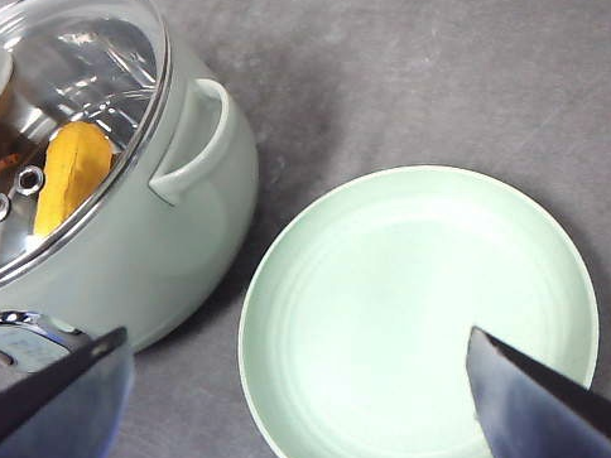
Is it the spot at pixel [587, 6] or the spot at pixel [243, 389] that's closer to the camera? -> the spot at pixel [243, 389]
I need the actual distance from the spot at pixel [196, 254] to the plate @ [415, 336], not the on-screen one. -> 14.4 cm
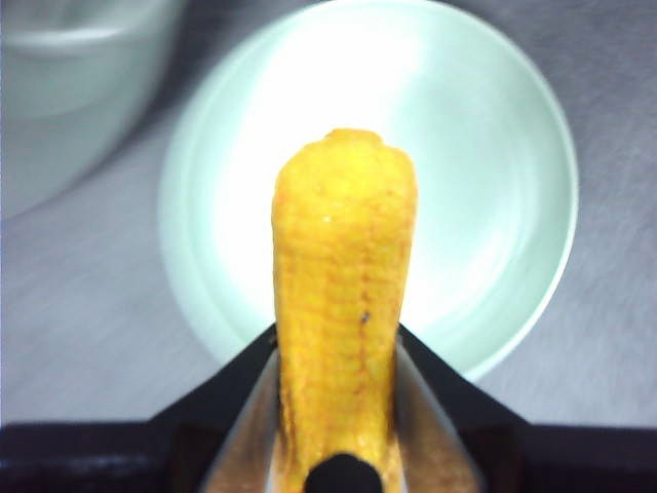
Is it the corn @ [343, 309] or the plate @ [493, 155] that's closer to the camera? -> the corn
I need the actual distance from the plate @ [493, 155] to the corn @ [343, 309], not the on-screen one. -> 18.2 cm
